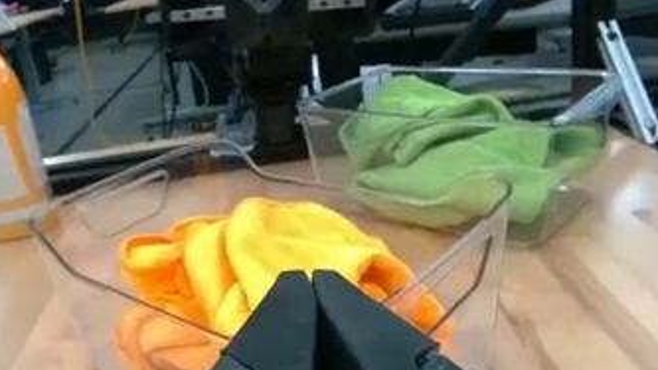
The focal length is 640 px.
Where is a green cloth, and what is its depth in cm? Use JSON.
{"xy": [437, 143], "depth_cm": 53.8}
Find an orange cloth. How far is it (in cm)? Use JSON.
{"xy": [200, 270], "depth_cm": 35.1}
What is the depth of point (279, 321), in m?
0.085
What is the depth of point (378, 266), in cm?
32.7
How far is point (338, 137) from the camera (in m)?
0.585
